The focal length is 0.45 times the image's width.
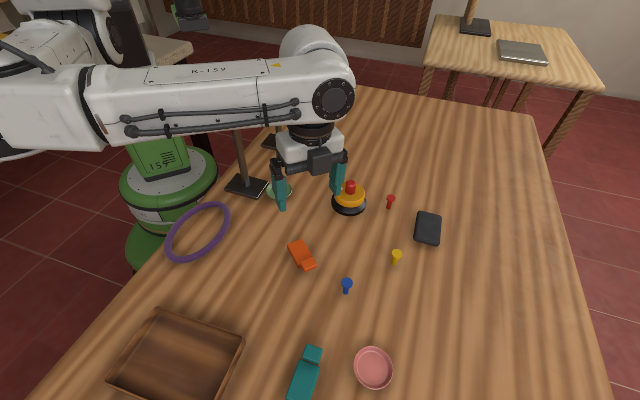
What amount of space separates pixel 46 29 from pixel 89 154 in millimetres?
2075

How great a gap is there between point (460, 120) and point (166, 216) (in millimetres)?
1174

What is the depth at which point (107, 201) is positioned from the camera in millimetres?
1820

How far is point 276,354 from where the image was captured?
0.521 meters

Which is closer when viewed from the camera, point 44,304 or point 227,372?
point 227,372

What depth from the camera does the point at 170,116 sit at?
0.280 m

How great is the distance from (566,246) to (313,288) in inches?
23.42

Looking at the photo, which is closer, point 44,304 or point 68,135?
point 68,135

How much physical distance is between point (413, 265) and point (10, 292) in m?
1.829

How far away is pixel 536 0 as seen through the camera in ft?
8.778

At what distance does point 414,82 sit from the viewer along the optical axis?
10.086 ft

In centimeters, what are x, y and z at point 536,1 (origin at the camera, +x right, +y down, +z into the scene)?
(192.2, -176.3, 268.0)

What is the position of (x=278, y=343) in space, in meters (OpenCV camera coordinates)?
(-0.073, 0.254, 0.533)

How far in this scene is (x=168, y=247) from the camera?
65.1 centimetres

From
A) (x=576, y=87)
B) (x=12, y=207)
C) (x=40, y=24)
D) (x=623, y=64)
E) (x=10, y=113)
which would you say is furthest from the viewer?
(x=623, y=64)

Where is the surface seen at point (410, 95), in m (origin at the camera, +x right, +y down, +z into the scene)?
(0.360, -0.416, 1.202)

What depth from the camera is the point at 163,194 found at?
1173mm

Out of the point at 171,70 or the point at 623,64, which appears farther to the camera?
the point at 623,64

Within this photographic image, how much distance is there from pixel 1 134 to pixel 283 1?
3171mm

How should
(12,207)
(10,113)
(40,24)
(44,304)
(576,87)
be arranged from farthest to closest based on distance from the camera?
(12,207) → (576,87) → (44,304) → (40,24) → (10,113)

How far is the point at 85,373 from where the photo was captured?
1.619ft

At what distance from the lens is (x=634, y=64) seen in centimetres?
274.8

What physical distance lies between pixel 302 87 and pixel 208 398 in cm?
48.1
